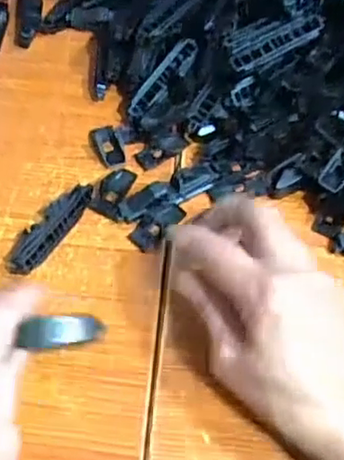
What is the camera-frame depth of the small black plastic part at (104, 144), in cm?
46.1
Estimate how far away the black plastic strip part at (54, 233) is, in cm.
41.7
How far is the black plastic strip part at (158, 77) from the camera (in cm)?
47.4
